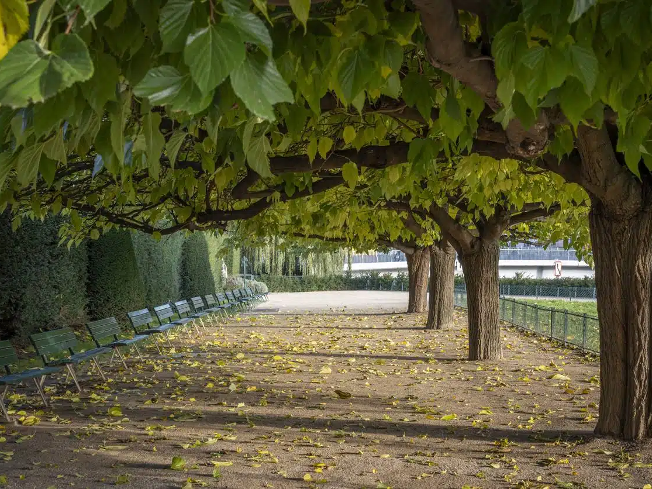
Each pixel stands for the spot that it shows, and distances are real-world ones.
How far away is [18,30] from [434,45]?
7.02ft

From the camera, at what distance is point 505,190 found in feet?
29.8

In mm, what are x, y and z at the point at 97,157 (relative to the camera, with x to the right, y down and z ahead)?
(-885, -336, 2543)

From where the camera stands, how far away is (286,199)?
7994 millimetres

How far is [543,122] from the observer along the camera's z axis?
405 cm

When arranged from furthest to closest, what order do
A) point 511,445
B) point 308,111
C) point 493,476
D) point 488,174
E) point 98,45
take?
point 488,174, point 511,445, point 493,476, point 308,111, point 98,45

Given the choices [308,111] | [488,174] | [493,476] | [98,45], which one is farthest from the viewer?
[488,174]

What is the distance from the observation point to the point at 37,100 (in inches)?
41.3

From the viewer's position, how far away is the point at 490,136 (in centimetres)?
541

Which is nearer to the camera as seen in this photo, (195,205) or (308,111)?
(308,111)

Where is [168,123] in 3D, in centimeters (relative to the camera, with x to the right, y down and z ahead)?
(-137, -105, 568)

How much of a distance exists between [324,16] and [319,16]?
0.11ft

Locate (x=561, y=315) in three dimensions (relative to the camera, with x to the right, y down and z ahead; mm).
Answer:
(5590, 1685, 15389)

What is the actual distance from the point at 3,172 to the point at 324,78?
1498 millimetres

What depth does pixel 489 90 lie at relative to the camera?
11.2 ft

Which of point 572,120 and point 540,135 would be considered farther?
point 540,135

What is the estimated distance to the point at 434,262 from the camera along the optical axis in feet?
60.6

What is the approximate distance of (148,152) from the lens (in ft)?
7.55

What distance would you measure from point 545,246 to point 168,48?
1646 cm

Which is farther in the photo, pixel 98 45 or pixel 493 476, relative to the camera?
pixel 493 476

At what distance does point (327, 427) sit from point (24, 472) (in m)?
3.03

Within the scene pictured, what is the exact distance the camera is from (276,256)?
40.3 m

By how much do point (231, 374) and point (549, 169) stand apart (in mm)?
6715
